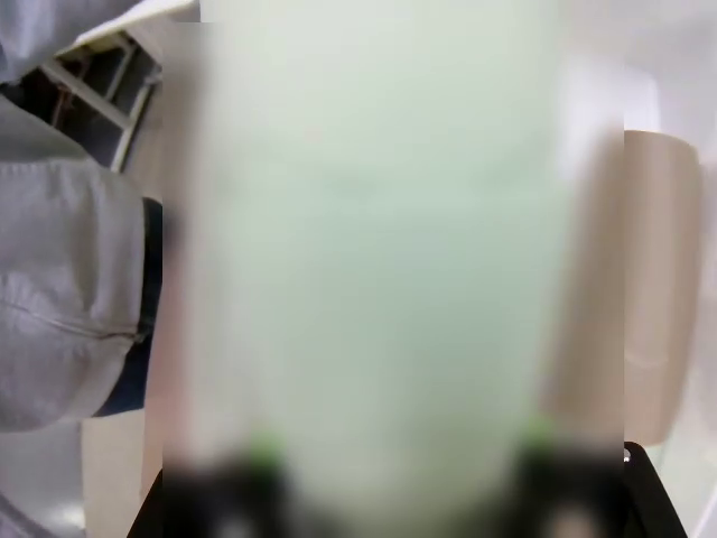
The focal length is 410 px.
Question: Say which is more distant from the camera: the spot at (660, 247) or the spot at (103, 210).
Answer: the spot at (103, 210)

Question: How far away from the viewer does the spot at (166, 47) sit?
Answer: about 1.615 m

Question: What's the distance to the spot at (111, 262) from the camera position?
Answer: about 0.403 m

